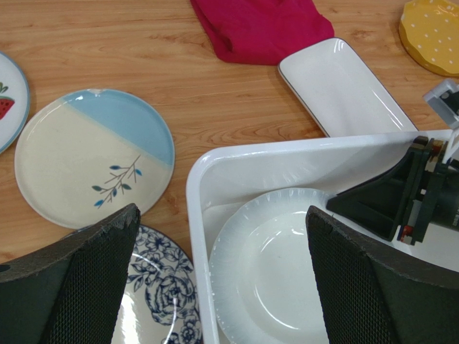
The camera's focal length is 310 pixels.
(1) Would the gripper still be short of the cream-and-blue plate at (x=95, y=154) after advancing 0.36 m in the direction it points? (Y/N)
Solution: N
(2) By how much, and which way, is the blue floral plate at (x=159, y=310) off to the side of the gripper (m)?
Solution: left: 0.077 m
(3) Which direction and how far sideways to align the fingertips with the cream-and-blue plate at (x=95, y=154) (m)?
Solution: left: 0.179 m
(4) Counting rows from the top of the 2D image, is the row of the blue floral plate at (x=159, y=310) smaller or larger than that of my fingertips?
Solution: larger
